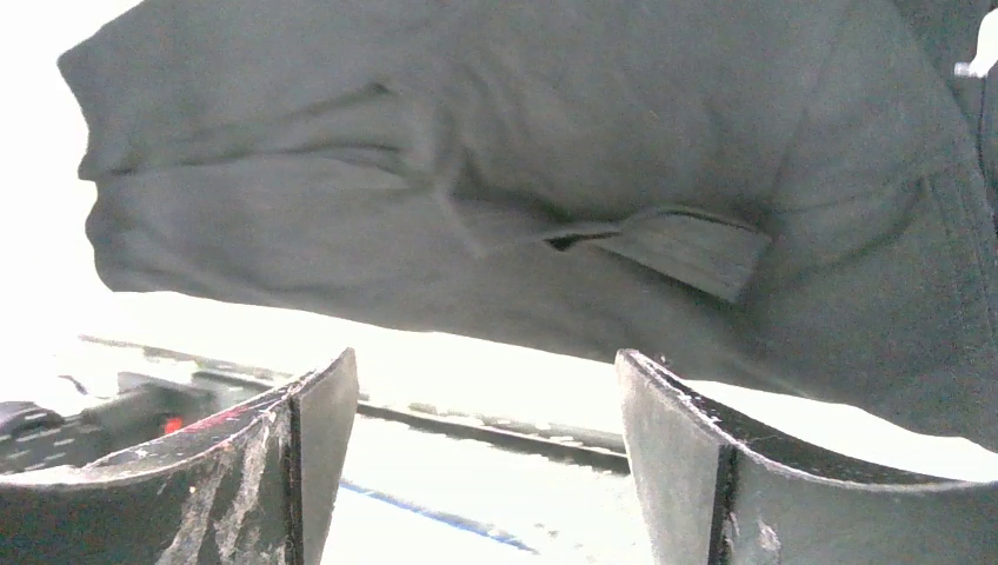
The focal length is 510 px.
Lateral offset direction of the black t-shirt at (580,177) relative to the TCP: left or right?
Right.
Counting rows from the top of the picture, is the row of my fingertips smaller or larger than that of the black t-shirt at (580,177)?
Larger.
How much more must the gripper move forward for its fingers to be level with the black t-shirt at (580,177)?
4.5 in.
